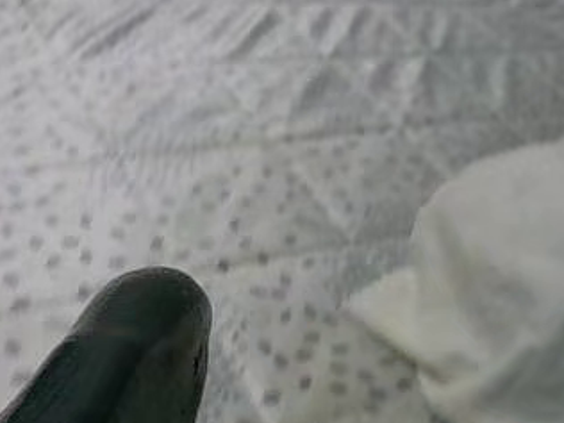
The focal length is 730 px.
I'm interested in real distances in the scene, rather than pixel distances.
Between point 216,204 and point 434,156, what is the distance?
6.51 inches

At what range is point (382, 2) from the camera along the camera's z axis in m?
0.696

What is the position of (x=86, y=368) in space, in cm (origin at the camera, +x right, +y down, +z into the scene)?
(-1.9, 1.6, 7.5)

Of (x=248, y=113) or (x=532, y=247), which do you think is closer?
(x=532, y=247)

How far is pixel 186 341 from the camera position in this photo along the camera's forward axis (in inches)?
3.69

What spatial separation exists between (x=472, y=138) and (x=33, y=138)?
0.965 feet

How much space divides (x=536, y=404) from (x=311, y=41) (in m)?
0.393

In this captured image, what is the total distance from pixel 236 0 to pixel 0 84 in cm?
23.1

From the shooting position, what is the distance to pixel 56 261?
36.9 centimetres

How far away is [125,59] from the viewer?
20.88 inches

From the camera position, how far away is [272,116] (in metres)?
0.502

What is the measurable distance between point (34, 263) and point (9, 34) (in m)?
0.232

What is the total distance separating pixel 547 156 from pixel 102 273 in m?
0.224

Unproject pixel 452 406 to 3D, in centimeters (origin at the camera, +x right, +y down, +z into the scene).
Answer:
(7.6, 8.6, 31.2)

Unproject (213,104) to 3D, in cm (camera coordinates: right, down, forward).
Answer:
(-4.4, -7.1, 50.4)

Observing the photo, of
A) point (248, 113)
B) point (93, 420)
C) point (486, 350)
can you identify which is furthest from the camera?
point (248, 113)

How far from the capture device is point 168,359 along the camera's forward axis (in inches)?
3.36

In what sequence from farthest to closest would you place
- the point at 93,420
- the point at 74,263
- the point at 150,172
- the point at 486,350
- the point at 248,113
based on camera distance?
the point at 248,113, the point at 150,172, the point at 74,263, the point at 486,350, the point at 93,420

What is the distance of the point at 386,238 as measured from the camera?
421 mm

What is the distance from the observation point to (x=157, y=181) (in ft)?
1.406

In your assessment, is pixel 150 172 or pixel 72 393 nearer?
pixel 72 393

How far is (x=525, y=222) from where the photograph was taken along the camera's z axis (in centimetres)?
32.1

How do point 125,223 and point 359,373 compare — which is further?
point 125,223
